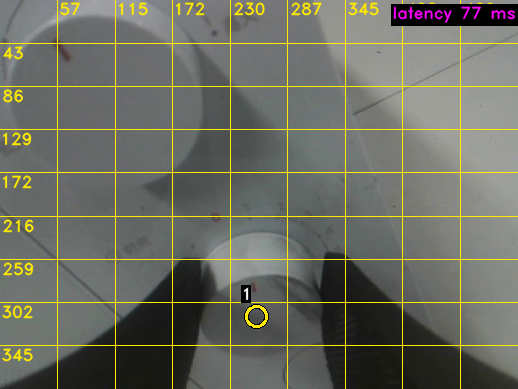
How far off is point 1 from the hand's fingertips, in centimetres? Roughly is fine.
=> 1
